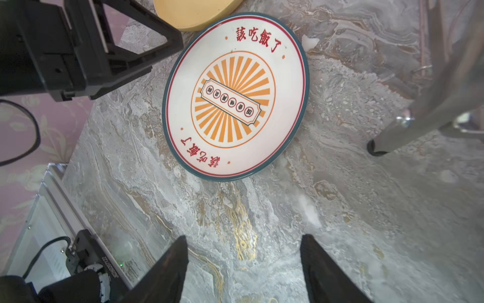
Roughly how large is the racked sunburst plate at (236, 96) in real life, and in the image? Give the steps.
Real size: about 19.7 cm
Opposite edges: (196, 175), (274, 19)
Size in the image = sqrt((274 - 196)^2 + (175 - 19)^2) = 174 px
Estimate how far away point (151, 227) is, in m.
0.255
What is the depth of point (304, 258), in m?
0.089
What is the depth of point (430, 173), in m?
0.146
